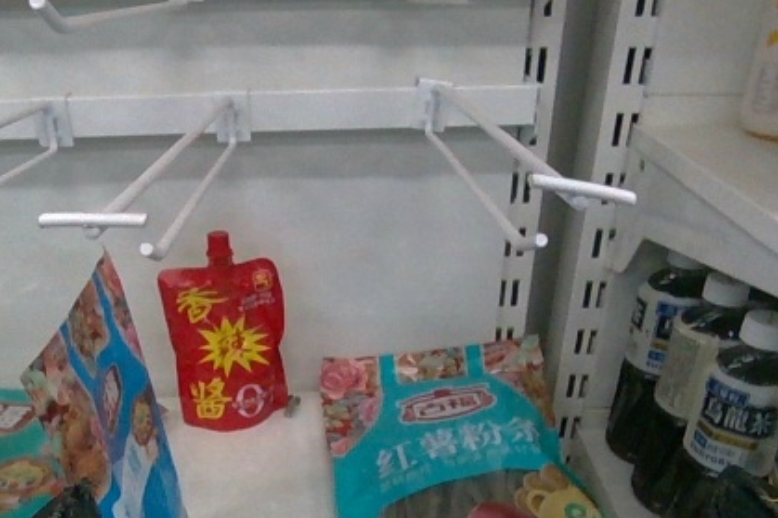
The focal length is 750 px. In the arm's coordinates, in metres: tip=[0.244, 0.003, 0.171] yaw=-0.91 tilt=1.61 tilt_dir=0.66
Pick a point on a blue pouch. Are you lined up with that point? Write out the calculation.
Blue pouch: at (136, 481)
Where the gripper would land if lowered vertically: below the picture
Error right in the picture ~ -0.118 m
Error up in the picture ~ 0.249 m
Picture right, in the arm's axes = (cos(yaw), sin(yaw)) = (cos(-0.91), sin(-0.91)) = (0.614, -0.790)
Picture up, in the arm's axes = (-sin(yaw), cos(yaw)) = (0.790, 0.614)
Move = error right * picture right + error up * picture up = -0.118 * (0.614, -0.790) + 0.249 * (0.790, 0.614) = (0.124, 0.246) m
Goal = tip + move = (0.244, 0.003) + (0.124, 0.246) = (0.368, 0.249) m
Length of the move = sqrt(0.124**2 + 0.246**2) = 0.275 m
Lined up (within 0.02 m)? 0.275 >= 0.02, so no
